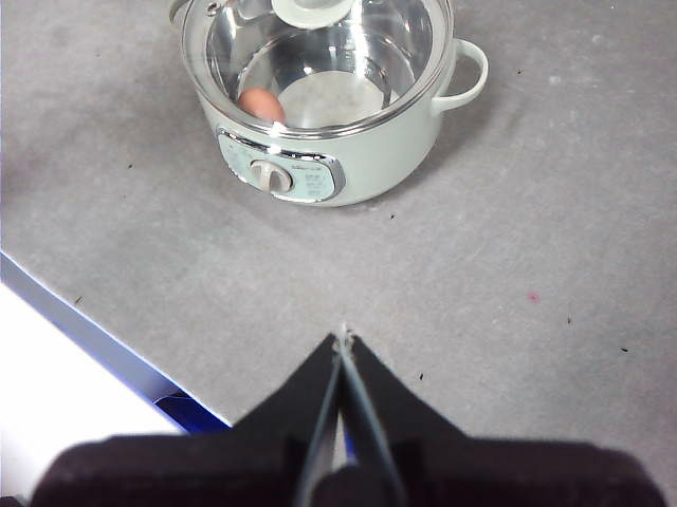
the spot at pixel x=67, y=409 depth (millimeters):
438
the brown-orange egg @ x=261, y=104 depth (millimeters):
455
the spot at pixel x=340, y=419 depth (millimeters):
117
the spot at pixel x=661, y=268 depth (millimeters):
461
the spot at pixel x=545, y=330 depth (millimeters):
445
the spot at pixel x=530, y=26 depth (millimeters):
583
